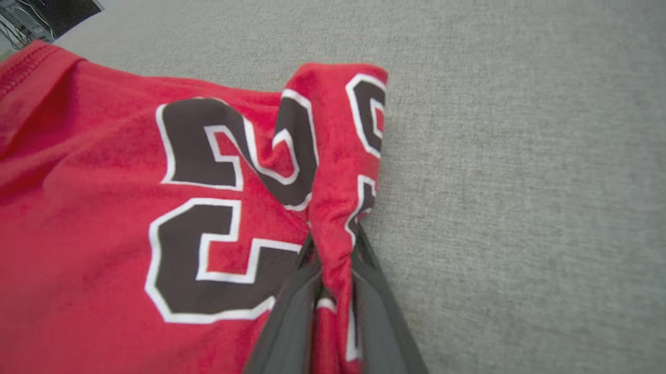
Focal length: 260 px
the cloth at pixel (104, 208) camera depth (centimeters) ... 10
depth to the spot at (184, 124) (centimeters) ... 10
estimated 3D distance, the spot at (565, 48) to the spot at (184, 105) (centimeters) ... 17
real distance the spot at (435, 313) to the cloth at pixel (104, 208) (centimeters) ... 13
